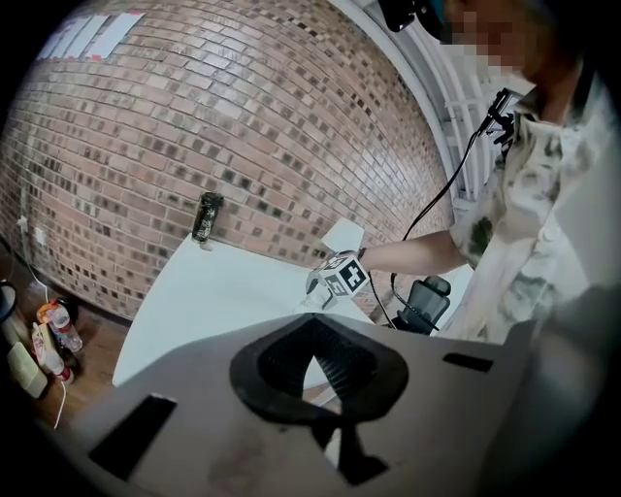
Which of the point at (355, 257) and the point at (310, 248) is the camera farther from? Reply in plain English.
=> the point at (310, 248)
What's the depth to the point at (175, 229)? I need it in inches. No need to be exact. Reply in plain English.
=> Looks like 19 inches.
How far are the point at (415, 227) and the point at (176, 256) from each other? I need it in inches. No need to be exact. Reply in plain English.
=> They're about 74 inches apart.
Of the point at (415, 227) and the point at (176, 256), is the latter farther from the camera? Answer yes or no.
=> no
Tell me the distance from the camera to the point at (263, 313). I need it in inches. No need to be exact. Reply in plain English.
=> Roughly 15 inches from the viewpoint.
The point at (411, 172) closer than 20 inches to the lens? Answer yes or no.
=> no
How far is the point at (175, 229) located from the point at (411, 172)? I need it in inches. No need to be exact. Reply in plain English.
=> About 64 inches, straight-line.
